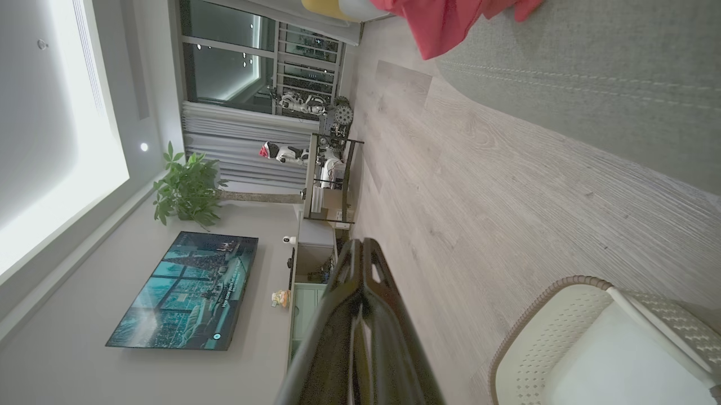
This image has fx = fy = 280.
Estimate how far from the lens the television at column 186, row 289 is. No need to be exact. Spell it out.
two hundred eighteen centimetres

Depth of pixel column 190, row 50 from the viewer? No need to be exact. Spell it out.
three hundred forty-eight centimetres

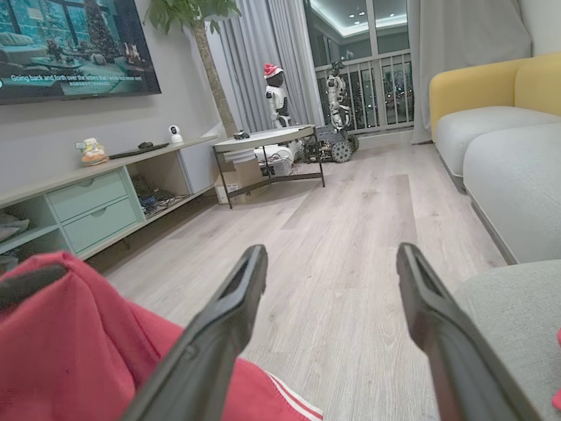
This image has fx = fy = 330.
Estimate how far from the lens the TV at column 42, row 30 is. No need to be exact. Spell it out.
one hundred eighty-two centimetres

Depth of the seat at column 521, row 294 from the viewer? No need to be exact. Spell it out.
thirty-nine centimetres

